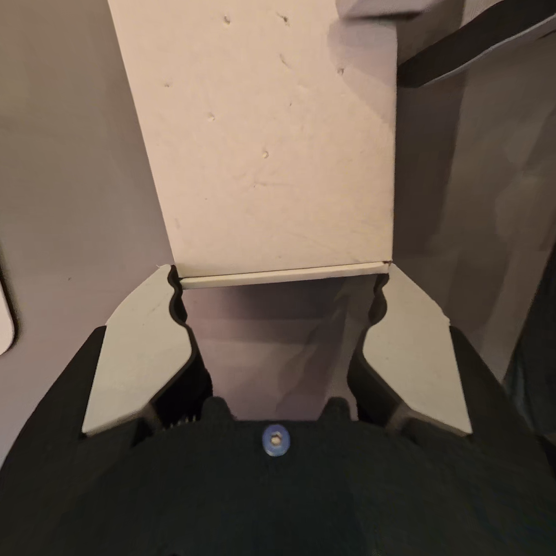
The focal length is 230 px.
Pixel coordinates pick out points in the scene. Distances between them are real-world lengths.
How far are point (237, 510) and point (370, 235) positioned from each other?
99 mm

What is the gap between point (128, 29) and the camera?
8.8 cm

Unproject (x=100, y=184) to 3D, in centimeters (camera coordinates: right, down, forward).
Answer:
(-11.5, -6.0, 15.1)

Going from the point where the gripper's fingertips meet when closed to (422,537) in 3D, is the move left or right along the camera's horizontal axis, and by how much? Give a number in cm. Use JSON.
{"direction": "right", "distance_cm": 2.3}

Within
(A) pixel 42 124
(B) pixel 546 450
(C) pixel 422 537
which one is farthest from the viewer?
(B) pixel 546 450

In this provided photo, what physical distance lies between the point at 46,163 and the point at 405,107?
23.1 cm

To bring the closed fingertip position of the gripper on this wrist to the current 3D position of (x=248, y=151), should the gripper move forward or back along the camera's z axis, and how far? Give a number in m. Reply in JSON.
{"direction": "back", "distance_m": 0.046}

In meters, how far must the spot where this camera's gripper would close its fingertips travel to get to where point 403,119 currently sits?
0.125

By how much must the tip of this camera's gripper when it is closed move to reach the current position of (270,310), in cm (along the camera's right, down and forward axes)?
(-0.6, 3.6, 4.1)

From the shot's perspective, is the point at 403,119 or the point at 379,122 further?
the point at 403,119

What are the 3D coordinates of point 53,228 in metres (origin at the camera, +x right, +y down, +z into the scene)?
(-0.150, -0.033, 0.156)

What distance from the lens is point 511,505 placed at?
0.044 metres

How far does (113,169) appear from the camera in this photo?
5.88 inches

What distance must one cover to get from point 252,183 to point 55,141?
0.458 feet

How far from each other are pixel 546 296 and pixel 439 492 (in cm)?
25.8

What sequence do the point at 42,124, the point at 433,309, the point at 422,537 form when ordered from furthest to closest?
1. the point at 42,124
2. the point at 433,309
3. the point at 422,537

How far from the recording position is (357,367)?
0.071m

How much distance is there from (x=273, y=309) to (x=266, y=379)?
65 mm

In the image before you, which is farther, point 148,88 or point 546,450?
point 546,450

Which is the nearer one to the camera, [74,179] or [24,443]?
[24,443]

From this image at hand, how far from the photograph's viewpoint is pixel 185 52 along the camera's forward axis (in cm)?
8.8

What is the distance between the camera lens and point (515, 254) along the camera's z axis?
184mm

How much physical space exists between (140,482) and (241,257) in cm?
8.3

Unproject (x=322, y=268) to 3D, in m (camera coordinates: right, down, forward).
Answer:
(0.021, -0.004, 0.109)

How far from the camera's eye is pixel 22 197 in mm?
150

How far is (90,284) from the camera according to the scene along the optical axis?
16.8cm

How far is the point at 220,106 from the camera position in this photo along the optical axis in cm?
9.2
